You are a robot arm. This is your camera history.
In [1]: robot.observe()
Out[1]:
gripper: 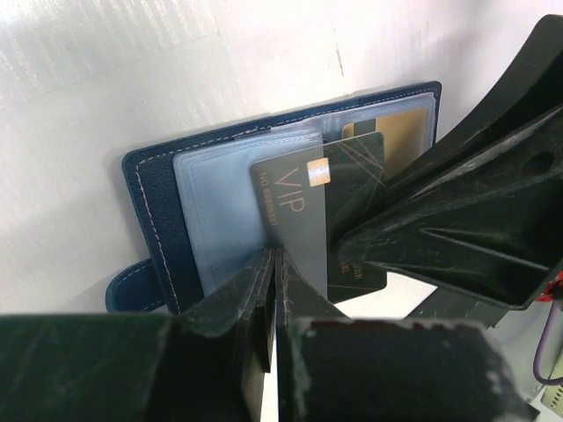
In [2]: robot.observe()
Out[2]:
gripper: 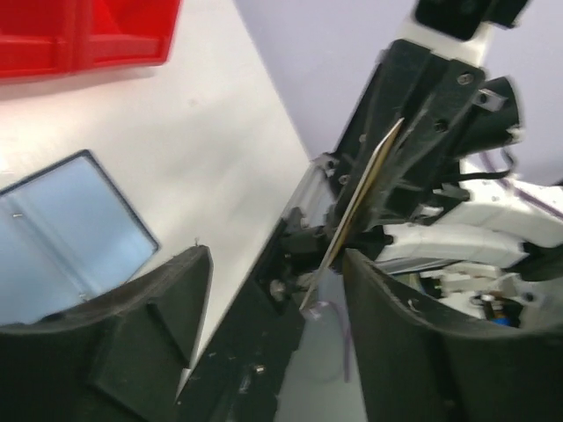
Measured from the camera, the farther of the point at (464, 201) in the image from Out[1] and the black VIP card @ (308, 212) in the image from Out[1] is the black VIP card @ (308, 212) in the image from Out[1].
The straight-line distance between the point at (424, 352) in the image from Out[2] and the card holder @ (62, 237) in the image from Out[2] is 0.25 m.
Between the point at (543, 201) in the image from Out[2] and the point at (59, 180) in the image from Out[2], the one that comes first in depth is the point at (59, 180) in the image from Out[2].
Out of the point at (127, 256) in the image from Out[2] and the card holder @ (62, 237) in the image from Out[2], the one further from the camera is the point at (127, 256) in the image from Out[2].
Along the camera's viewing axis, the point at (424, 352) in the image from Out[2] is 0.06 m out.
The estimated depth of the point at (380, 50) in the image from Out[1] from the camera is 0.15 m.
